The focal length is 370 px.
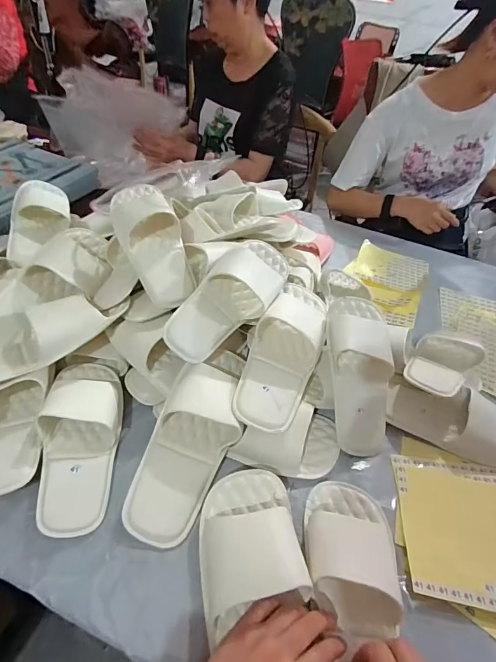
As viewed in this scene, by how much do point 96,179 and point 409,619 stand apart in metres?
1.059

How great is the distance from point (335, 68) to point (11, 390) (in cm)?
254.3

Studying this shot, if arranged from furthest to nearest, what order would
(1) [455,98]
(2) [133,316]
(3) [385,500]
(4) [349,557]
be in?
1. (1) [455,98]
2. (2) [133,316]
3. (3) [385,500]
4. (4) [349,557]

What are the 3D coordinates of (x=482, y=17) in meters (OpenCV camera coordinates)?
(0.504, -0.673, 0.795)

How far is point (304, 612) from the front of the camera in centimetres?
36.3

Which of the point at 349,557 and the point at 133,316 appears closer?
the point at 349,557

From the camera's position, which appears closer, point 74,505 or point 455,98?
point 74,505

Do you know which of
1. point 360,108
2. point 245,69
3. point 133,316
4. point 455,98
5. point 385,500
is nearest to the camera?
point 385,500

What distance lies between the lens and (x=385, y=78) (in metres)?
1.180

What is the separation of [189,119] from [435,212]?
86.2cm

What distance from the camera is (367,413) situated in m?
0.539

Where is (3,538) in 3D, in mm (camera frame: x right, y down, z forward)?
(-290, 246, 438)

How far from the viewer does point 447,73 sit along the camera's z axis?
0.878m

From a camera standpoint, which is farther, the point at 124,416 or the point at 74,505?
the point at 124,416

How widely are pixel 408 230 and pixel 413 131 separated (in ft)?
0.794

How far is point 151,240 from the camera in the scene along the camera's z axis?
0.589 metres

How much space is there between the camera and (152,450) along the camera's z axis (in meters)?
0.483

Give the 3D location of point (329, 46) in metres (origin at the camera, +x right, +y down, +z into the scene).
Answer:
(0.482, -1.690, 2.197)

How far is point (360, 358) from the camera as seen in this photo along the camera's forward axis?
1.837ft

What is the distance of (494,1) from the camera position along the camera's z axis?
2.508 ft

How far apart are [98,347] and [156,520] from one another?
0.849 feet

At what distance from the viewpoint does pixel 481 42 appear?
0.804 metres

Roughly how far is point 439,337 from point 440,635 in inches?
18.20
